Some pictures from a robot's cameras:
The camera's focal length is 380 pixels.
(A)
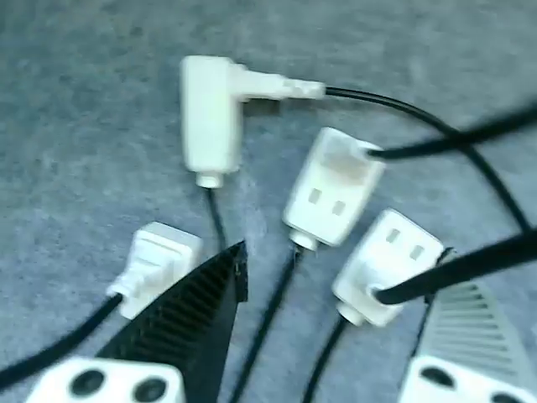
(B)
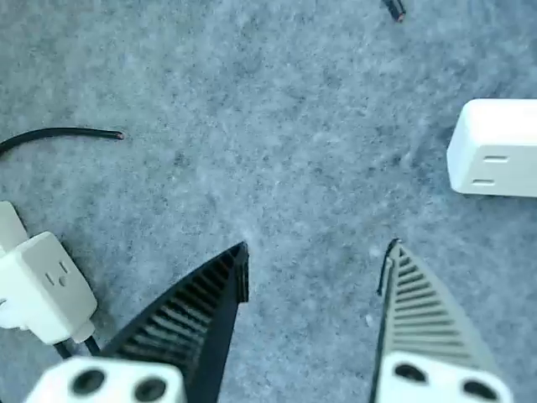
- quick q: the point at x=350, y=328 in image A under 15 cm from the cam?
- no
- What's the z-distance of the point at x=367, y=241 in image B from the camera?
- The point at x=367, y=241 in image B has a depth from the camera of 16.2 cm.
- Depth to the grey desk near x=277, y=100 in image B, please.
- By my estimate, the grey desk near x=277, y=100 in image B is 16.5 cm from the camera.
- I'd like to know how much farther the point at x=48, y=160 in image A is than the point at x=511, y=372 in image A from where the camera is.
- From the viewpoint, the point at x=48, y=160 in image A is farther than the point at x=511, y=372 in image A by approximately 12.4 cm.
